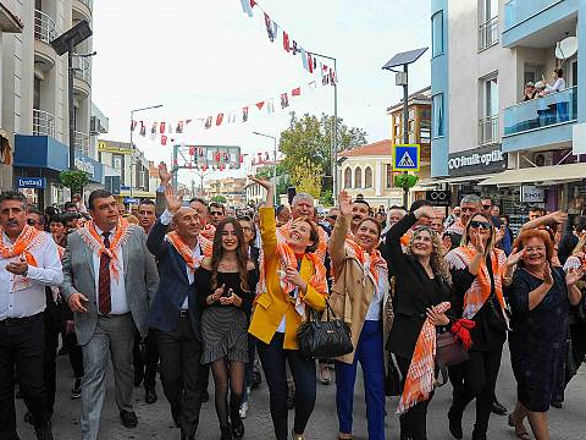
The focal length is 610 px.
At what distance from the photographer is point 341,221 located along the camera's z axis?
4.66 m

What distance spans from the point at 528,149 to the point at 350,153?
3918cm

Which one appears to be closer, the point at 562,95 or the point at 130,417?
the point at 130,417

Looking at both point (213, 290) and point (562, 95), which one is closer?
point (213, 290)

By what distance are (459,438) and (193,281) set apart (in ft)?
8.49

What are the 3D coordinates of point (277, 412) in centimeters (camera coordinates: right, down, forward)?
(-12, 148, 469)

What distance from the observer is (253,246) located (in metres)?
6.76

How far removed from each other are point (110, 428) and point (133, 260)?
154cm

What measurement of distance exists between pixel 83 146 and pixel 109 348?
26.2m

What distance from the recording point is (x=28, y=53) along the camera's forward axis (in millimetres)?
19754

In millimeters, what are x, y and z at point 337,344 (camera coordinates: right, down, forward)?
(324, 902, 4448)

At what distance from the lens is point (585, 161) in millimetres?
16536

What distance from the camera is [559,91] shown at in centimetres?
1731

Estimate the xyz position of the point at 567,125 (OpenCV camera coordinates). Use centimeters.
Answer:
(752, -259, 1689)

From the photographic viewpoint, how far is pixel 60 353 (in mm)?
7892

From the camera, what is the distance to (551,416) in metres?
5.73

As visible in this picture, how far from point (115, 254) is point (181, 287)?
0.61 metres

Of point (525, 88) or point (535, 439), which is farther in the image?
point (525, 88)

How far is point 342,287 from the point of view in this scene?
479cm

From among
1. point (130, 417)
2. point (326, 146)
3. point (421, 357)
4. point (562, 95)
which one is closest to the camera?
point (421, 357)

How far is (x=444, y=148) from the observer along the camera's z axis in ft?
79.8

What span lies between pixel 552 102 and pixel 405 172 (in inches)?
182

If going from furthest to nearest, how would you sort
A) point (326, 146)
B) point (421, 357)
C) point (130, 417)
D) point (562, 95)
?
1. point (326, 146)
2. point (562, 95)
3. point (130, 417)
4. point (421, 357)
